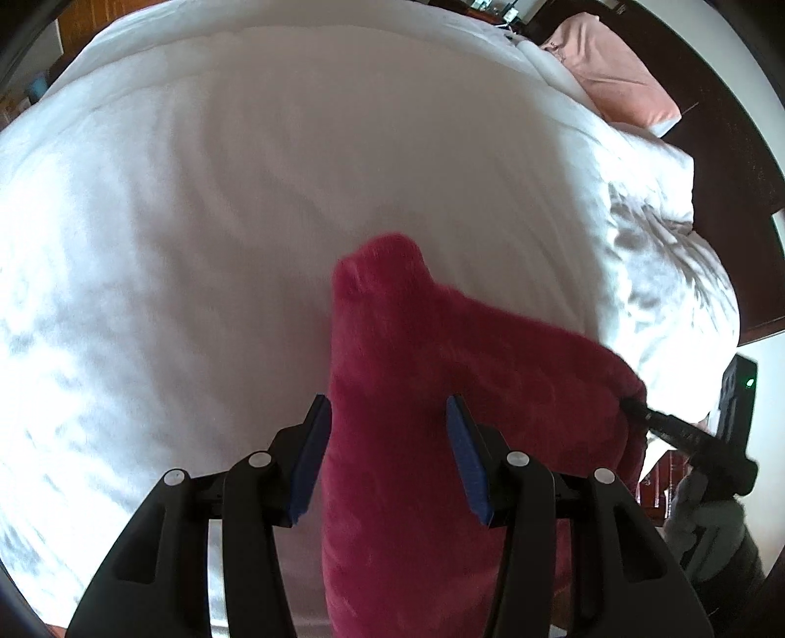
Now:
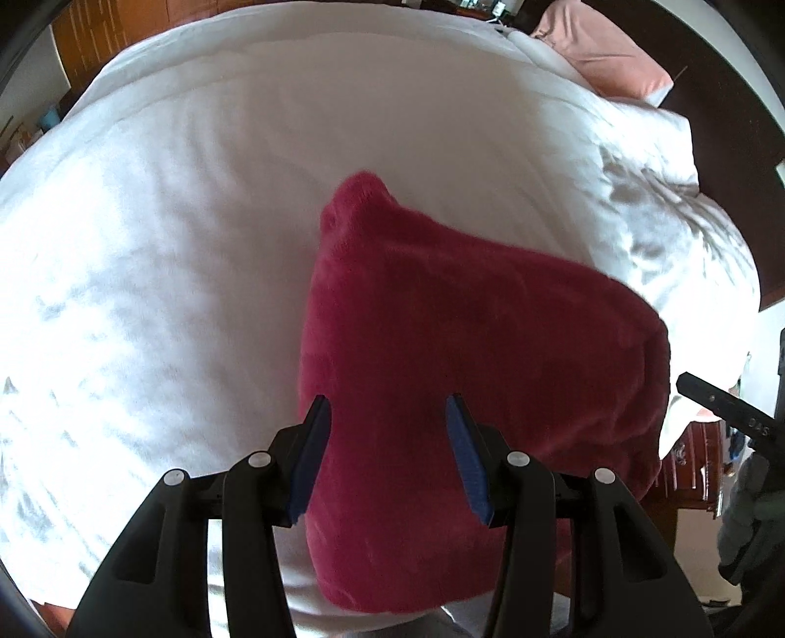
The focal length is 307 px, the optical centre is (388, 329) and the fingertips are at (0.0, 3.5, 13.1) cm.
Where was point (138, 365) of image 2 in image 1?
[121, 423]
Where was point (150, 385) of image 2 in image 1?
[137, 445]
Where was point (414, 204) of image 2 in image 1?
[443, 271]
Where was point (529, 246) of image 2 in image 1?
[543, 316]
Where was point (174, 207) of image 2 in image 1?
[152, 234]
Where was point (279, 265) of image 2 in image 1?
[281, 324]
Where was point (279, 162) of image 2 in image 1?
[280, 187]
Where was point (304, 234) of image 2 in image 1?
[309, 287]
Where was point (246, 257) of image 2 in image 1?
[239, 310]
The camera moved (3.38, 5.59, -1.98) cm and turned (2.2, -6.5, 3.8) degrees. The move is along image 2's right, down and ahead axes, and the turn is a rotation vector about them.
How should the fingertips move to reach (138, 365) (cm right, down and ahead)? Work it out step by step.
Same point in image 1: (121, 423)
Lens distortion: too large to triangulate
Depth by eye ~ 18.8 cm
Right of the camera ~ -20.5 cm
Down from the camera ~ 2.9 cm
Offset = (right, down, depth) - fingertips = (-20.5, 2.9, 18.8) - (0.0, 3.5, 13.1) = (-20.5, -0.6, 5.7) cm
Between the fingers? no
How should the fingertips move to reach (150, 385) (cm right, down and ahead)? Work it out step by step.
Same point in image 1: (137, 445)
Lens distortion: too large to triangulate
Depth by eye ~ 18.7 cm
Right of the camera ~ -19.0 cm
Down from the camera ~ 4.4 cm
Offset = (right, down, depth) - fingertips = (-19.0, 4.4, 18.7) - (0.0, 3.5, 13.1) = (-19.0, 0.9, 5.6) cm
Between the fingers? no
